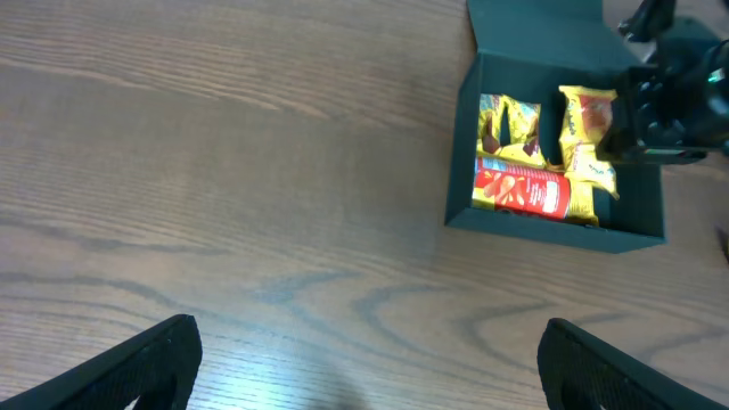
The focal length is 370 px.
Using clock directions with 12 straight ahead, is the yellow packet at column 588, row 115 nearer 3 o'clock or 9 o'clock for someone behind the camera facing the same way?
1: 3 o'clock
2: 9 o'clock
1: 3 o'clock
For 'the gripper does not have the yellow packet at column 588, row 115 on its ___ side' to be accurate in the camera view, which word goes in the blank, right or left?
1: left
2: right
1: left
